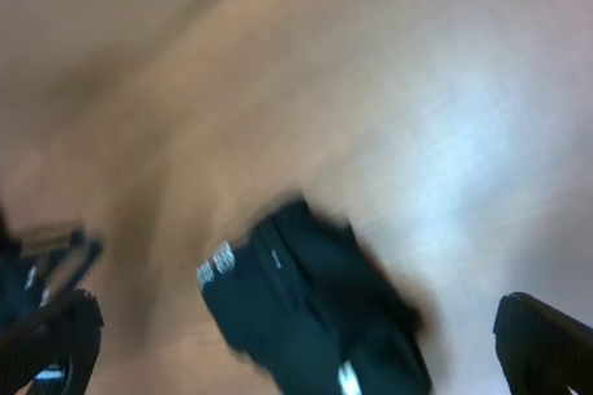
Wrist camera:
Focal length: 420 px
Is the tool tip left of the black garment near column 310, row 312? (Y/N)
Y

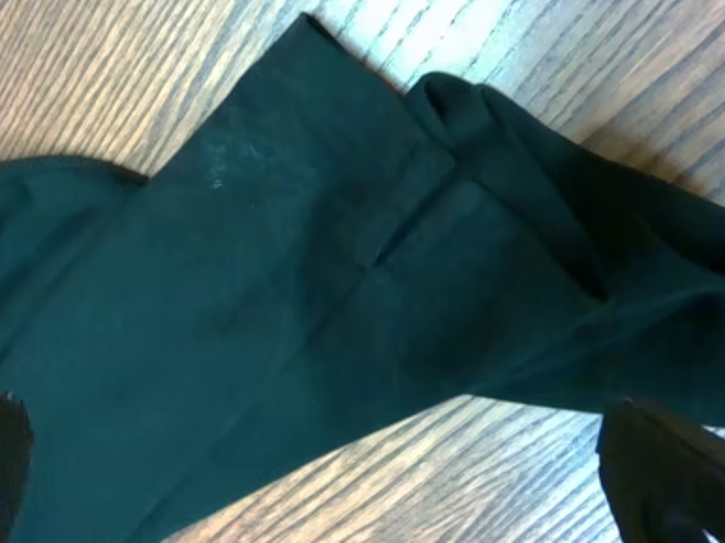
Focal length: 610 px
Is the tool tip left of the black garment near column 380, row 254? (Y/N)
Y

